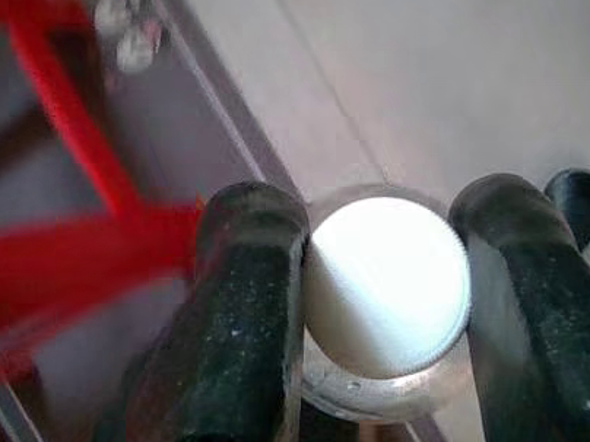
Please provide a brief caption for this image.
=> Dark gripper fingers around a white-topped object
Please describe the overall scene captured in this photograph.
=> Two dark, glossy gripper fingers are positioned on either side of a round object with a white top and a clear lower part. A blurred red structure stands on the left over a dark grey area, while a pale surface with a thin line extends across the upper right.
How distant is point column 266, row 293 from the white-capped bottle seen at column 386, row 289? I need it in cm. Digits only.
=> 2.7
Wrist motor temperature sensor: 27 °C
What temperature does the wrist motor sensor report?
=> 27 °C
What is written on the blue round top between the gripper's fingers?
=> The round top between the fingers is white rather than blue, and no writing is visible on it.
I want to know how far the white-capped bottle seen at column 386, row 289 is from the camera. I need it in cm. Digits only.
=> 8.8
